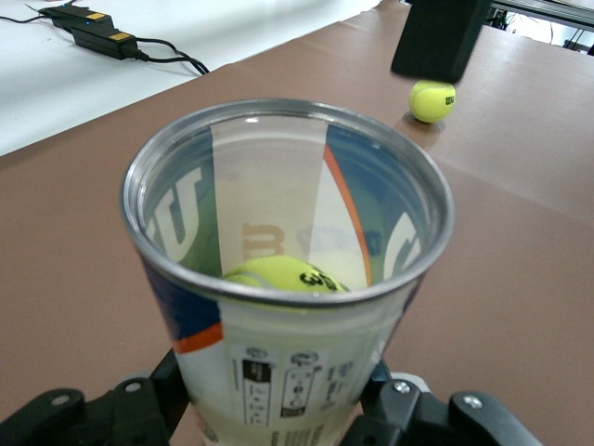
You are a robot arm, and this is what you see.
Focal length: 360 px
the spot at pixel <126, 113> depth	488 millimetres
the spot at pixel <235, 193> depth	138 millimetres
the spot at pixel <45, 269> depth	301 millimetres
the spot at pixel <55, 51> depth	614 millimetres
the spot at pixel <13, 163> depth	392 millimetres
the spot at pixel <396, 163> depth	117 millimetres
